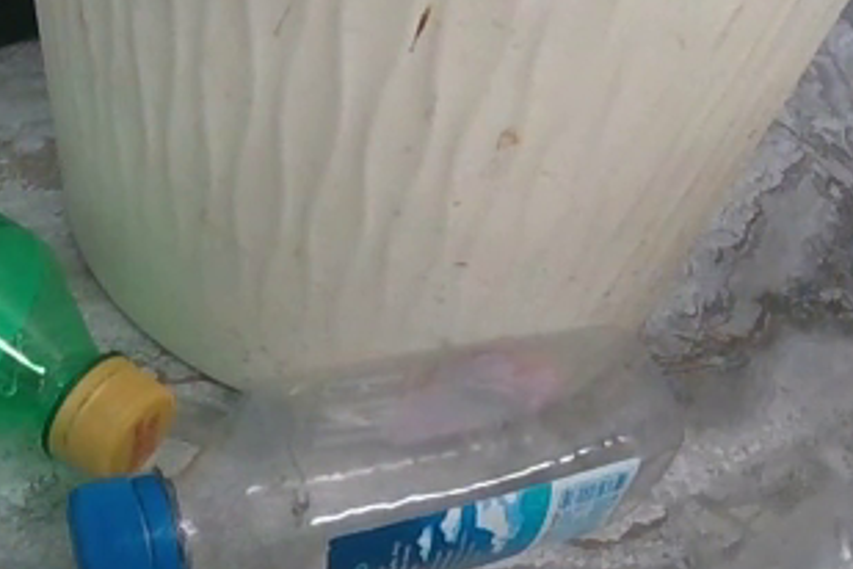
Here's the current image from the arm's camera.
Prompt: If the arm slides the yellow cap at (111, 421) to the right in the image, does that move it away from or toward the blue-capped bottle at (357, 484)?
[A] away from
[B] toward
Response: [B] toward

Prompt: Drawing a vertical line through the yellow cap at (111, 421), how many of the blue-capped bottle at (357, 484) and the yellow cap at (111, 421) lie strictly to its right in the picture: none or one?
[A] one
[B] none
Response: [A] one

